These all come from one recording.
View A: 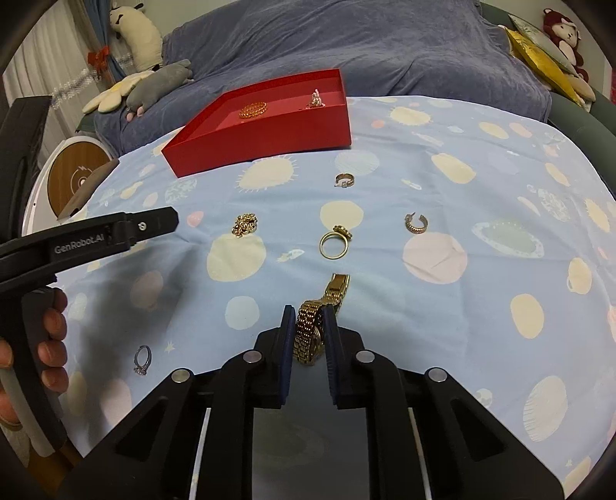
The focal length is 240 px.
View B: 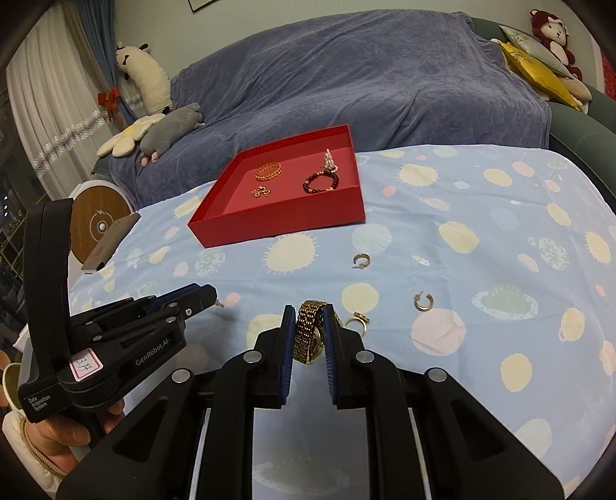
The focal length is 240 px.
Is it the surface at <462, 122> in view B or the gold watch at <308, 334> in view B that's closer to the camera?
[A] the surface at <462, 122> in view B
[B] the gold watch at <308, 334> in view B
B

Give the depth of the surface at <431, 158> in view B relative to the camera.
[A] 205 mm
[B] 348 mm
B

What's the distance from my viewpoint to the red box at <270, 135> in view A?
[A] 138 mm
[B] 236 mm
B

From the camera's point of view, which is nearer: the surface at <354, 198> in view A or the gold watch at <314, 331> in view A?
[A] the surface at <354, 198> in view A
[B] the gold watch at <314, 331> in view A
B

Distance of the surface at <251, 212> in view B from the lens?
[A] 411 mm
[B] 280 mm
B

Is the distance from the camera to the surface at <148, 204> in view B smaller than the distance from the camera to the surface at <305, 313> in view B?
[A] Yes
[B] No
B

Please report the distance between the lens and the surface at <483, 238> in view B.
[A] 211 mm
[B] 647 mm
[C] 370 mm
A

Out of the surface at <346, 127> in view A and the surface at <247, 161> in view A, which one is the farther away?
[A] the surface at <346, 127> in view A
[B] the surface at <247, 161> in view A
B

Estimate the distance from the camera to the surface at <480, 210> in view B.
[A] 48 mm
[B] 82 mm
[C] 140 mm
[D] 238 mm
D

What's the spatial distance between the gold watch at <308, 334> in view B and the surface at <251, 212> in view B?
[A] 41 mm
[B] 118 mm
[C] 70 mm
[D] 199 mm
D

